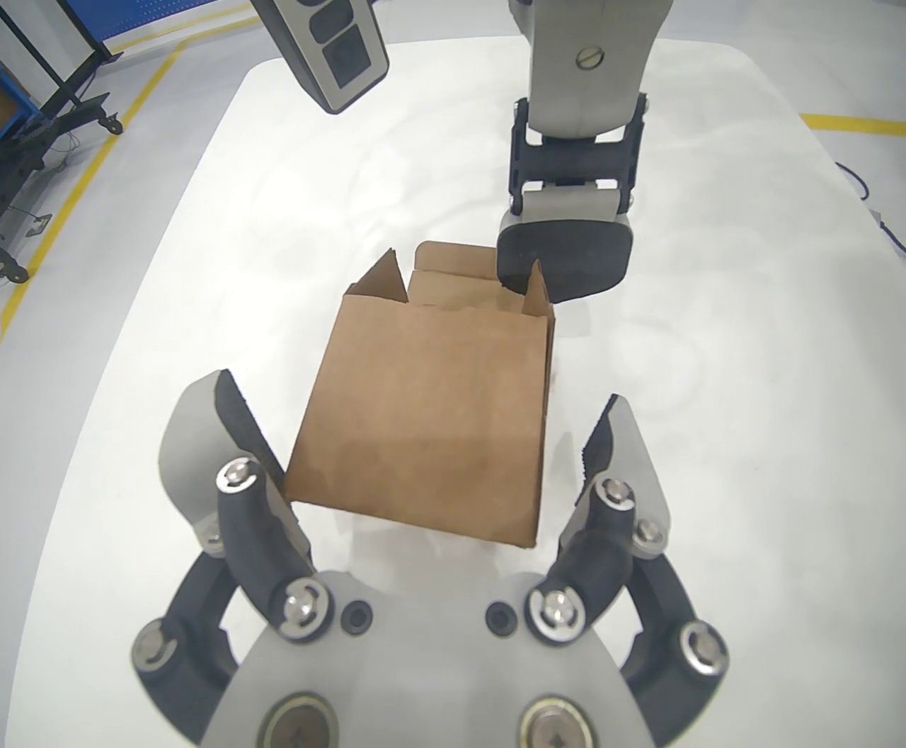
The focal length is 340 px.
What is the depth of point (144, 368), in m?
0.23
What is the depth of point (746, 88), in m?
0.30
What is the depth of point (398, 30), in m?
1.70
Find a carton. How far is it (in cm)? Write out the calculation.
Pixel: (431, 411)
Edges: (322, 360), (546, 406)
Apparent size = √((546 − 322)² + (406 − 360)²) = 229 px
Physical size ≈ 7.6 cm
Distance from the camera = focal length × physical size ÷ apparent size = 340 × 7.6 ÷ 229 = 11.3 cm
